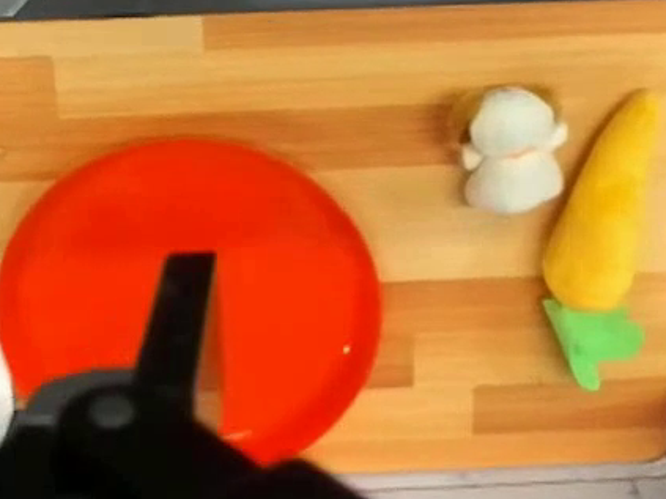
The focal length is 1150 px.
Measured from the camera, the farther of the spot at pixel 397,200 and the spot at pixel 186,432 is the spot at pixel 397,200.
Straight-line distance, the spot at pixel 616,257 to the spot at pixel 284,318: 16.7 centimetres.
In camera coordinates, the spot at pixel 125,136 has a depth of 55.1 centimetres.
